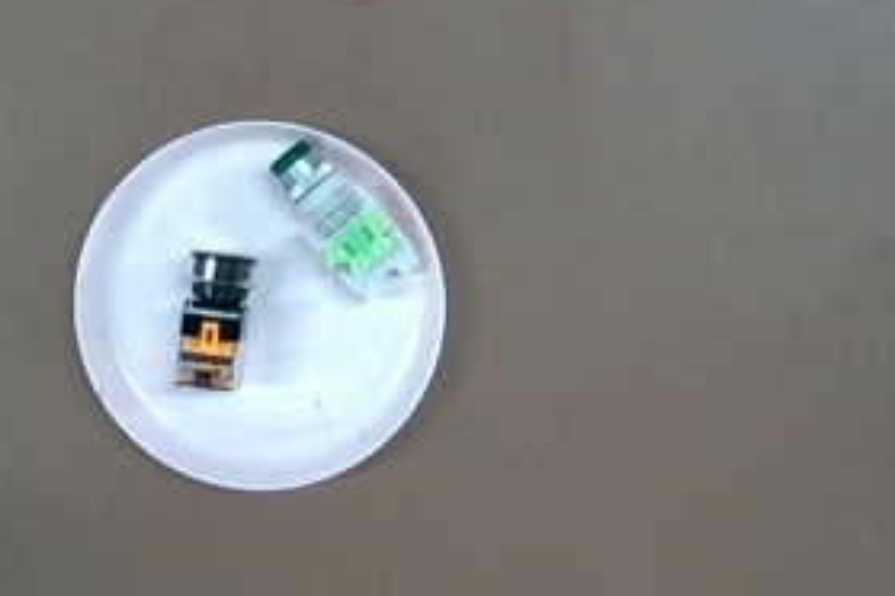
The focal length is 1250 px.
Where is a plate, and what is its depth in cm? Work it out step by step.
Location: (338, 366)
Opposite edges: (75, 306), (444, 306)
Apparent span = 444 − 75 = 369 px
Physical span ≈ 18.5 cm
Distance from the camera = focal length × physical span / apparent span = 1250 × 18.5 / 369 = 62.7 cm
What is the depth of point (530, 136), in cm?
63.1
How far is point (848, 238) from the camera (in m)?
0.632
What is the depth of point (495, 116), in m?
0.631
